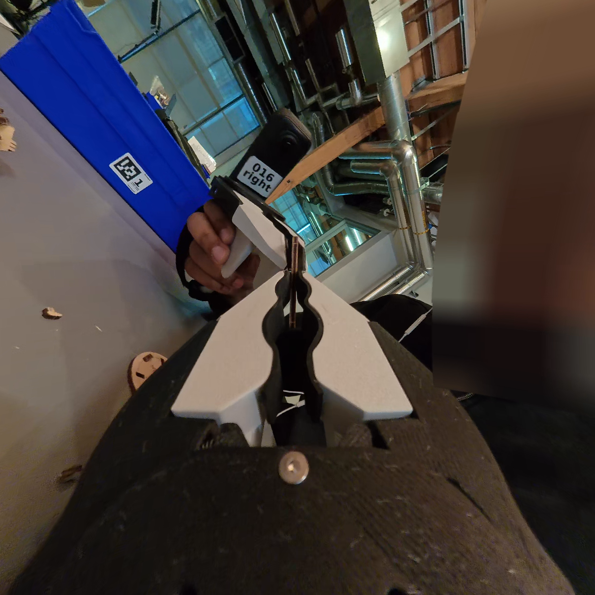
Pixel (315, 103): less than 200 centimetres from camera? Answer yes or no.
No
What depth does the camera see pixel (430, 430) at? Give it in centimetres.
6.1 centimetres.
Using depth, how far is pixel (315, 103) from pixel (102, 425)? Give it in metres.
roughly 4.852 metres
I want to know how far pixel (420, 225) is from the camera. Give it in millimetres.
Looks like 2776 millimetres.
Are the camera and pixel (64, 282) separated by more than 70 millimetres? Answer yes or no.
Yes
